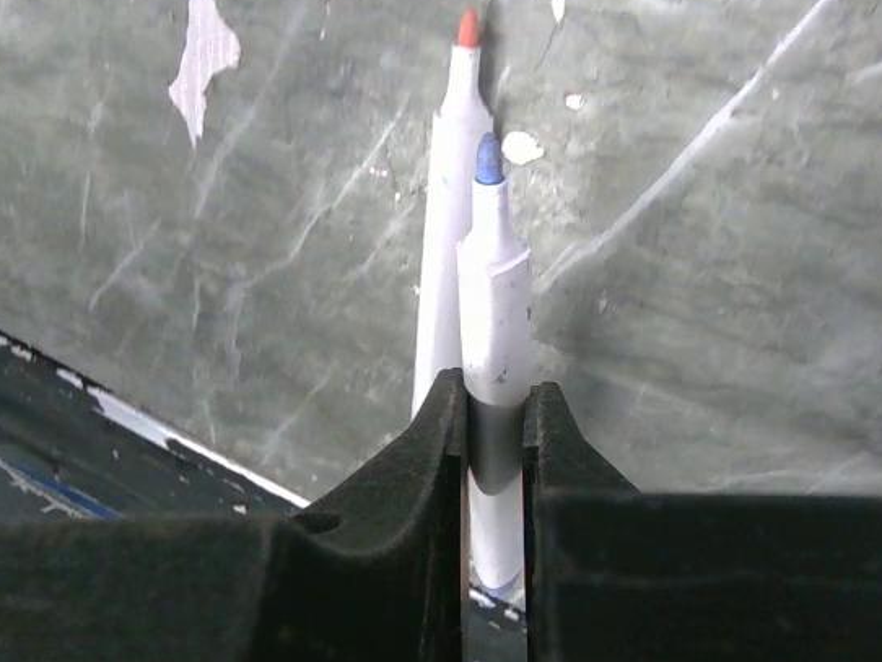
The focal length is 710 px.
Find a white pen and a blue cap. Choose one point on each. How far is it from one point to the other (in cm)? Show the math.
White pen: at (493, 252), depth ≈ 12.7 cm
Blue cap: at (489, 176), depth ≈ 13.2 cm
Offset across the image ≈ 1.5 cm
Depth offset = 13.2 - 12.7 = 0.5 cm
Straight-line distance = √(offset across the image² + depth offset²) = √(1.5² + 0.5²) = 1.6 cm
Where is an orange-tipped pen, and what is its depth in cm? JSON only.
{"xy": [466, 41], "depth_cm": 13.5}
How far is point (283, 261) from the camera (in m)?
0.18
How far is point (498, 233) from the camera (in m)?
0.13
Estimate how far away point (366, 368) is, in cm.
19.1
